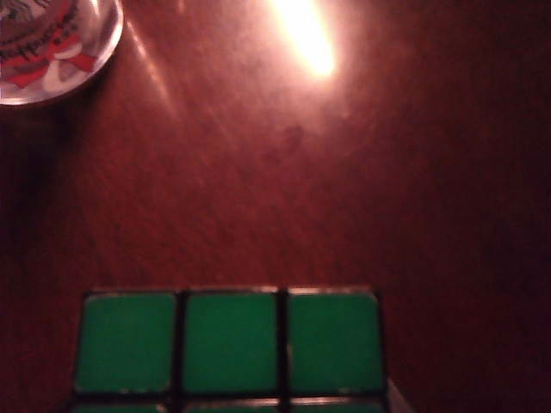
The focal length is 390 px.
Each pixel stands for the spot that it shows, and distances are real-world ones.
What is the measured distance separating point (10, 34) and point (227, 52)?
0.075 meters

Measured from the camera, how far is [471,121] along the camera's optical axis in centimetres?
15.4

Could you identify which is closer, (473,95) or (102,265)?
(102,265)

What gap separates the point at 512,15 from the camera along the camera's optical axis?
16.9 cm

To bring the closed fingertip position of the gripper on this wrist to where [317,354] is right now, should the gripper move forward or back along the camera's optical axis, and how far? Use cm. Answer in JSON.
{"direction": "back", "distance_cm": 2.3}

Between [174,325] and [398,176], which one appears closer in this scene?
[174,325]

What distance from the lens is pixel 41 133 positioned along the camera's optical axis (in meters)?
0.149

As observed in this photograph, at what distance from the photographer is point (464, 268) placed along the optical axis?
138 mm

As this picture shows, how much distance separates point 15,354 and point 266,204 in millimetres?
95

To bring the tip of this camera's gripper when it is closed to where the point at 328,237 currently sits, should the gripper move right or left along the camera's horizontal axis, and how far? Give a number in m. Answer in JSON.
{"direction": "right", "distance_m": 0.026}

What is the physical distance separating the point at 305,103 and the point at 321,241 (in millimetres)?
56

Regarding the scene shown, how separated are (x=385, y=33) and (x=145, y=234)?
0.126 m

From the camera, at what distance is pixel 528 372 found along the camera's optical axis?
12.8 cm

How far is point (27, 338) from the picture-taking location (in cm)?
12.8

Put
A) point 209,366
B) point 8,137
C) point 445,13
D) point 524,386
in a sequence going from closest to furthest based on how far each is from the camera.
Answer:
1. point 209,366
2. point 524,386
3. point 8,137
4. point 445,13

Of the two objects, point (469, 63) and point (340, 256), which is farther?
point (469, 63)

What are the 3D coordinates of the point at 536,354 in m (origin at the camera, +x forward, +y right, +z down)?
(0.130, 0.085, 0.050)

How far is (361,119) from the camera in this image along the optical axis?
154 mm

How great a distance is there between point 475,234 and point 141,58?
0.478 ft

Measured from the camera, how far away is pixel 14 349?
4.98 inches

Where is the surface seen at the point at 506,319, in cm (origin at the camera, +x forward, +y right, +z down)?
(13.3, 7.7, 3.9)

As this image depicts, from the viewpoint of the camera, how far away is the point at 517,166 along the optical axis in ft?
0.488

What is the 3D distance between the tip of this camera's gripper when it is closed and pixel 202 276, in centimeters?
4.5

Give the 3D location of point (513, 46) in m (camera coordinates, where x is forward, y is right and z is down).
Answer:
(0.165, 0.098, -0.066)

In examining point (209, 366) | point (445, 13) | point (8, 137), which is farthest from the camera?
point (445, 13)

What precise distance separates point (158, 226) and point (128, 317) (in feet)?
0.232

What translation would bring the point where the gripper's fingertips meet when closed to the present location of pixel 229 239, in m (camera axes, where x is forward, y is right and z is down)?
(0.043, -0.009, -0.025)
